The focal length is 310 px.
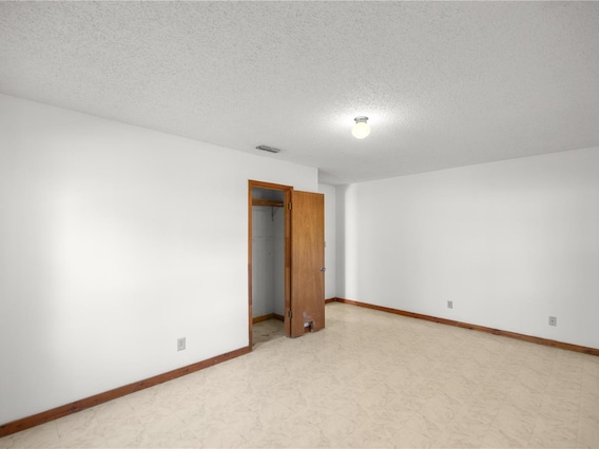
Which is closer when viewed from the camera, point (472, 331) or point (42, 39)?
point (42, 39)

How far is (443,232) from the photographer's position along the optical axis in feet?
16.5

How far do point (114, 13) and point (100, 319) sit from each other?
93.0 inches

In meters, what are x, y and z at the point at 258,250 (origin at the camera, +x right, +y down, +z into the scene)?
(-0.69, 0.44, 5.32)

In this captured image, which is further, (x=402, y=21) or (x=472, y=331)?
(x=472, y=331)

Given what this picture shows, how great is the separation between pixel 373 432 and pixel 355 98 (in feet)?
8.14

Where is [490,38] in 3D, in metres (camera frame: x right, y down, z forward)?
(1.00, -0.97, 1.61)

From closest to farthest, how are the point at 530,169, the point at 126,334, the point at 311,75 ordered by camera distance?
the point at 311,75 → the point at 126,334 → the point at 530,169

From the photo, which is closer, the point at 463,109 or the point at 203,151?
the point at 463,109

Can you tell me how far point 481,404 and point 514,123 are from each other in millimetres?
2529

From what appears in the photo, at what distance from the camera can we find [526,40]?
162 cm

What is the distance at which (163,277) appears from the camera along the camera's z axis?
3.13 meters

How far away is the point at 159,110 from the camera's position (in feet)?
8.51

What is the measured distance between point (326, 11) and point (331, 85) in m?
0.73

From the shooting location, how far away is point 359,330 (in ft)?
15.3

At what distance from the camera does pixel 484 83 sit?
210 centimetres

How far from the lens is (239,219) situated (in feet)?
12.5

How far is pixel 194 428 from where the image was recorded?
234cm

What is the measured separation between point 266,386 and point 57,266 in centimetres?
207

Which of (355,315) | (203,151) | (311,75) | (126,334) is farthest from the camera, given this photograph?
(355,315)

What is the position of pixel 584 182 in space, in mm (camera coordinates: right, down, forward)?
(3482, -509, 3748)

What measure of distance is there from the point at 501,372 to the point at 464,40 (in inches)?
127

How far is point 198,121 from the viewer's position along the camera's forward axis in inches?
112
